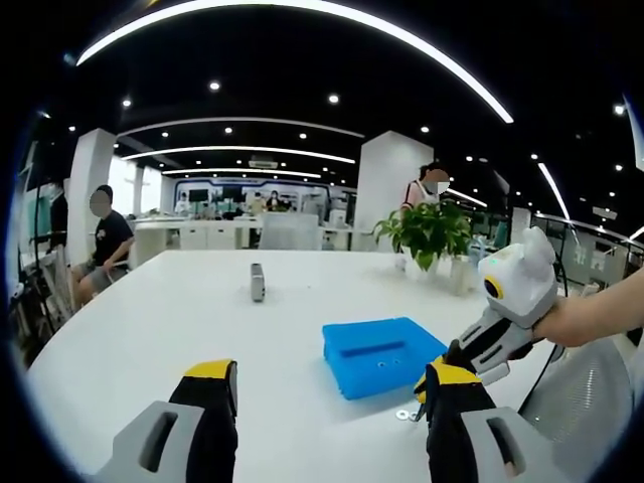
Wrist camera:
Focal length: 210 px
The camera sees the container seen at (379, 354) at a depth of 335 mm.
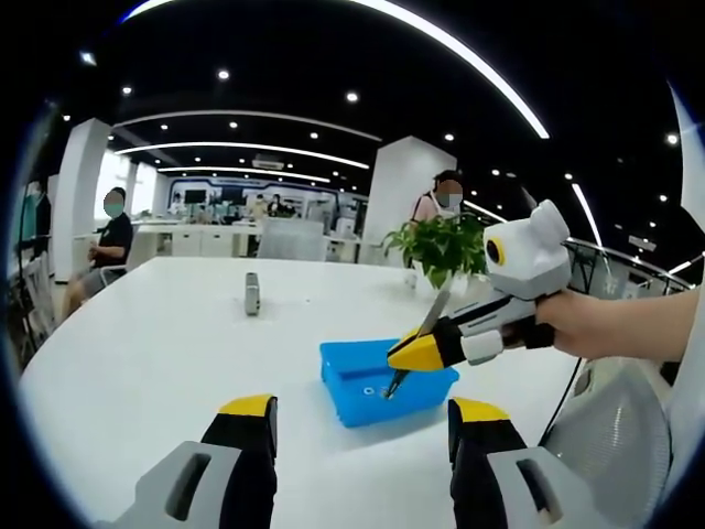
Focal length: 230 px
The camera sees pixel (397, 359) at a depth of 192 mm.
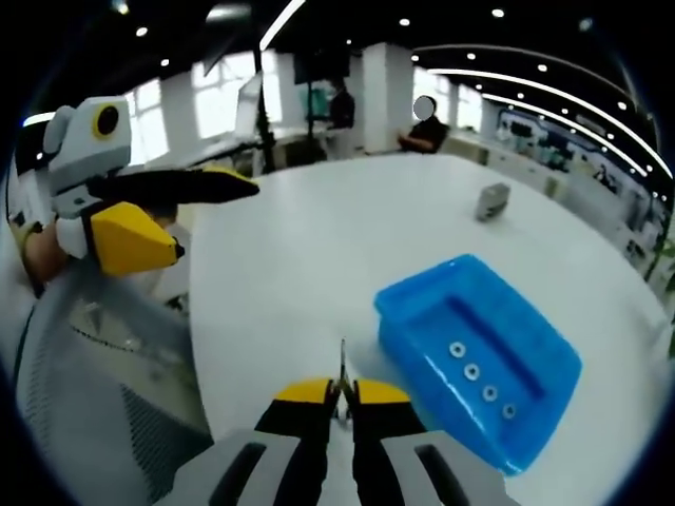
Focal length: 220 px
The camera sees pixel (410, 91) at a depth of 2958 mm.
